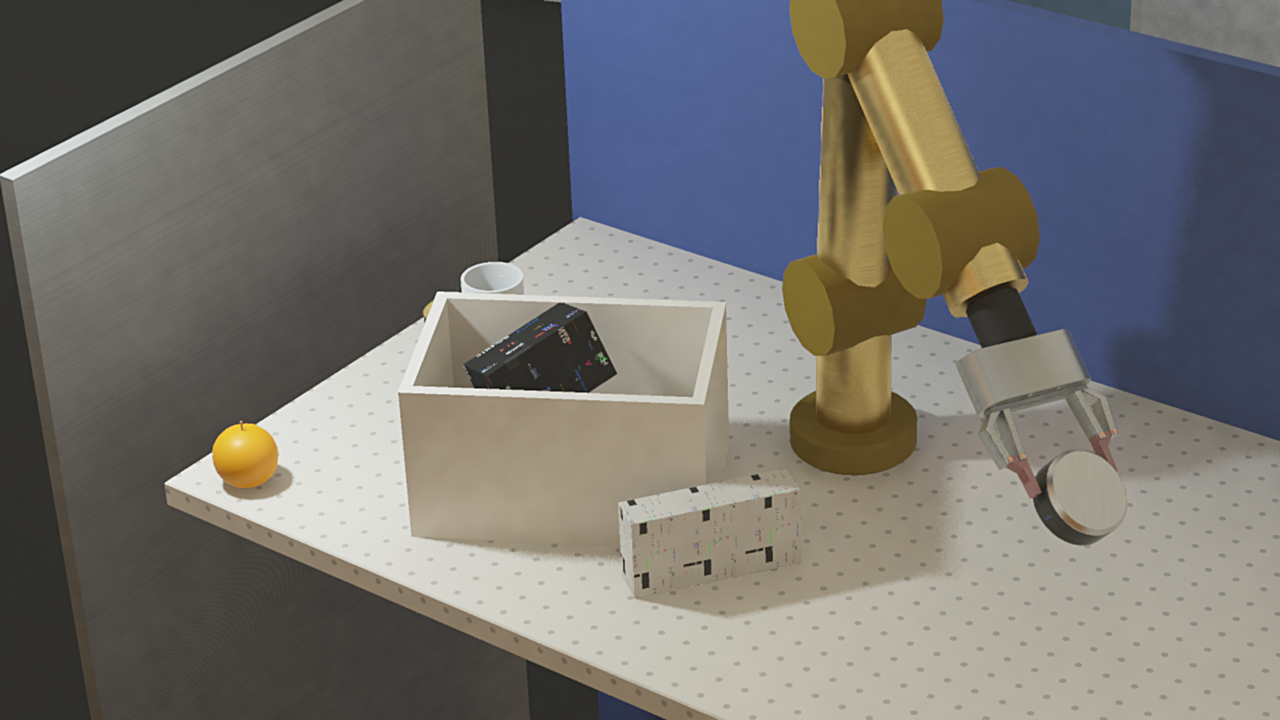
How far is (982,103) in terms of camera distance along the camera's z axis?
9.753 ft

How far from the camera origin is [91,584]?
10.231 feet

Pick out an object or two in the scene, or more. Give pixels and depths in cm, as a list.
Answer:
- box (710, 532): 271.5 cm

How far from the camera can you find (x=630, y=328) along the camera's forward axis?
2894 millimetres

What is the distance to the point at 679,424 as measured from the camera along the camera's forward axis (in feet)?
8.930

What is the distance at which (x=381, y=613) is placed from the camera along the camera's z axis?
11.743 ft

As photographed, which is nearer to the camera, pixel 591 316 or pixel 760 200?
pixel 591 316

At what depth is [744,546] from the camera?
273.6 cm

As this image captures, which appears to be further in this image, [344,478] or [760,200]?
[760,200]

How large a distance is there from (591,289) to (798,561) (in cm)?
60.5

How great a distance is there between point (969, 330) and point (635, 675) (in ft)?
2.297

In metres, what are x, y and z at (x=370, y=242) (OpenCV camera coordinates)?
(-0.320, -0.140, 3.348)

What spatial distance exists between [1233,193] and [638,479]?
0.665m

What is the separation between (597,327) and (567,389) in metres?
0.102

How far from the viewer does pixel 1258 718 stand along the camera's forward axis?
2534mm

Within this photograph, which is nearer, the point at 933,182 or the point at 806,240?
the point at 933,182

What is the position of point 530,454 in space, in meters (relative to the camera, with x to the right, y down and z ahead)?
(-0.107, 0.093, 2.763)

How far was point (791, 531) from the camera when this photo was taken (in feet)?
9.007
